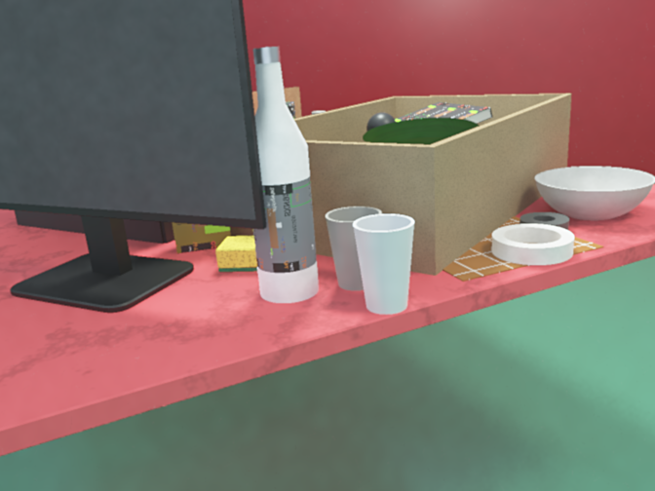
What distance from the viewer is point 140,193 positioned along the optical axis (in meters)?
0.753

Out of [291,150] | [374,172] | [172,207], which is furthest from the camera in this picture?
[374,172]

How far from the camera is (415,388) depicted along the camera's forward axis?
1.825 metres

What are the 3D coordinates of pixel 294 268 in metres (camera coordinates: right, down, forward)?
(-0.040, 0.028, 0.717)

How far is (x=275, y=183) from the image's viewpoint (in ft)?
2.234

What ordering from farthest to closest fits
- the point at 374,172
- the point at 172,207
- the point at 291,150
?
the point at 374,172 → the point at 172,207 → the point at 291,150

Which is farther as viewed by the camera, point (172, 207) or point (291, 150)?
point (172, 207)

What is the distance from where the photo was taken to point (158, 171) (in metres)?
0.729

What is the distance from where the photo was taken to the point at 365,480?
4.768 ft

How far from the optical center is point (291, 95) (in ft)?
8.238

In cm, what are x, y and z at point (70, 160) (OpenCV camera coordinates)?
(-34.8, -11.6, 78.9)

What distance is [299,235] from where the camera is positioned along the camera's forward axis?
2.323 ft

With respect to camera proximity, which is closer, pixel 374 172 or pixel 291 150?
pixel 291 150

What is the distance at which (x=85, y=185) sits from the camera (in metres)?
0.792

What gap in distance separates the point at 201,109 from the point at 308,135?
49.0cm

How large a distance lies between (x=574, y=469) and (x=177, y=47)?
134.2 cm

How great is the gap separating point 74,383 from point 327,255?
1.349 feet

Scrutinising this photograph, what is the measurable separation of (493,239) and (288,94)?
1833 mm

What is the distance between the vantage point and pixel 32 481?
152.0cm

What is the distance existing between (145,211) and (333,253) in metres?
0.250

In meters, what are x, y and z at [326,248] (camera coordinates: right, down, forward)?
(-0.002, 0.005, 0.878)

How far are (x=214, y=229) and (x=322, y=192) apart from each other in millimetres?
203
